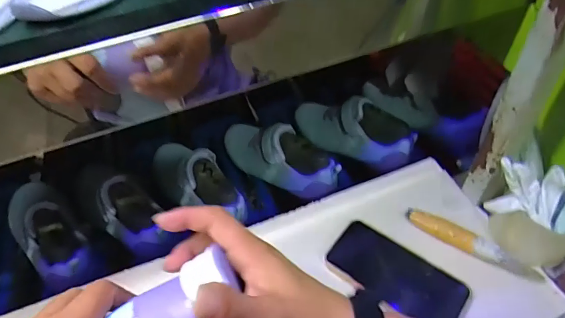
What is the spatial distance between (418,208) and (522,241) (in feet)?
0.411

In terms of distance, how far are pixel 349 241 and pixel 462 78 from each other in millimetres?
337

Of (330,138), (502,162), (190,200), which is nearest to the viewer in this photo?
(502,162)

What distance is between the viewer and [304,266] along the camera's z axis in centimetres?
49.3

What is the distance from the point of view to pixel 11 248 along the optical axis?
65.2 centimetres

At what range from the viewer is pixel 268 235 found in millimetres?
534

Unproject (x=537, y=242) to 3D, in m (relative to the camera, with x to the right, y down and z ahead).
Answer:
(0.304, 0.100, 0.462)

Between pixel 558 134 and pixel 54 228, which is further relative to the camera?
pixel 54 228

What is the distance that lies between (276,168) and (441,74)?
32.5cm

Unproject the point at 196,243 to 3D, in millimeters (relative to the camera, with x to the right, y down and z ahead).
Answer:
(-67, 66, 302)

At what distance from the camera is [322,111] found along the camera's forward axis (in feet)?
2.332

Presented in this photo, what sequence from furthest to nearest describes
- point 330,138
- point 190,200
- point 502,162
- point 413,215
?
point 330,138, point 190,200, point 413,215, point 502,162

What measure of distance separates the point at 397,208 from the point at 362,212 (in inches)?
1.88

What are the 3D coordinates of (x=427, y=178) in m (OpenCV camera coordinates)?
(0.209, 0.029, 0.562)

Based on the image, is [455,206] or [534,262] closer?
[534,262]

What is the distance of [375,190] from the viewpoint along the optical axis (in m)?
0.555

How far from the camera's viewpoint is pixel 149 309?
253mm

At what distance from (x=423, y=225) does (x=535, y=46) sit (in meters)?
0.254

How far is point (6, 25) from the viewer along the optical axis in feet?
1.202

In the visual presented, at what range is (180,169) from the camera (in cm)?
60.9

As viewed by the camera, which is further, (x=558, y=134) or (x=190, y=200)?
(x=190, y=200)

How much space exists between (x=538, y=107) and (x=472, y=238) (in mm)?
174

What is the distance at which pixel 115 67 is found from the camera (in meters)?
0.509
